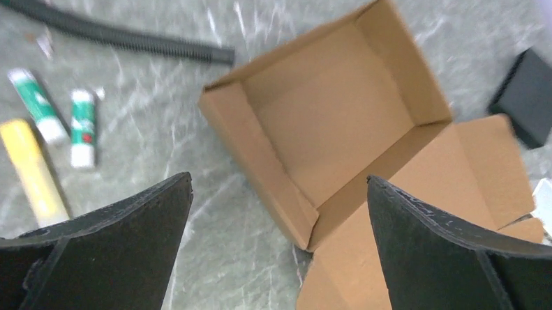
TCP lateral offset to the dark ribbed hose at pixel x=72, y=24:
left by 24 centimeters
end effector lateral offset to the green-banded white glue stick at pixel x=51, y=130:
left by 24 centimeters
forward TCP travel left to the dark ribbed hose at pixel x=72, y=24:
23 centimeters
